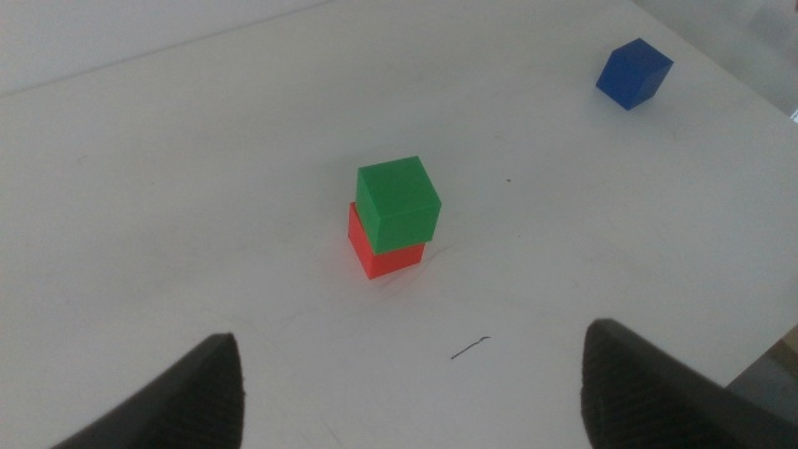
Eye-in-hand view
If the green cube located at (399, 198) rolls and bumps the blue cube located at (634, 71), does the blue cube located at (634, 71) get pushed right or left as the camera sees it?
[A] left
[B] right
B
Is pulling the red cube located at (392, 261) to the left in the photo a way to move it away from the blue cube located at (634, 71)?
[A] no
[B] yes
B
